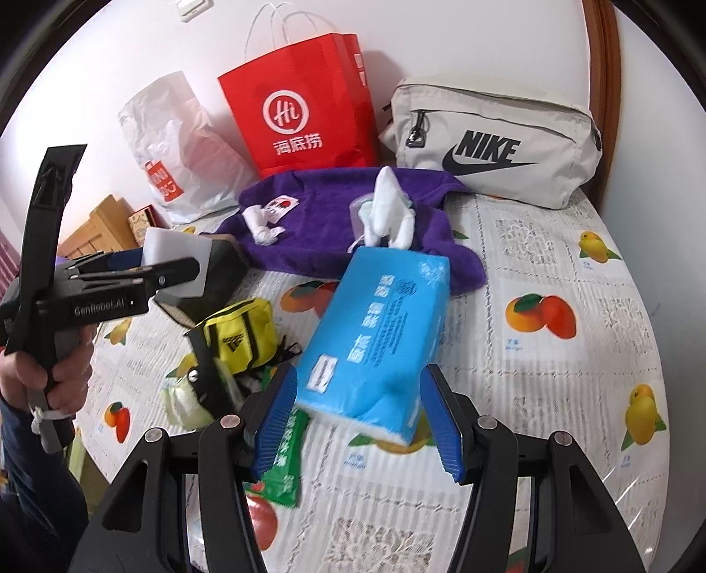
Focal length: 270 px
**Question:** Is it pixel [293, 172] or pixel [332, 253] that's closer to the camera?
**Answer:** pixel [332, 253]

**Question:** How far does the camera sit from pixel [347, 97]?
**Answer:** 13.1 in

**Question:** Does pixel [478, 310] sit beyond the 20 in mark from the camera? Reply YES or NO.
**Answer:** NO

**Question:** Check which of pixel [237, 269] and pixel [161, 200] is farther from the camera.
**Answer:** pixel [161, 200]

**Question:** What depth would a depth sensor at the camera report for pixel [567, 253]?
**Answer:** 10.7 in

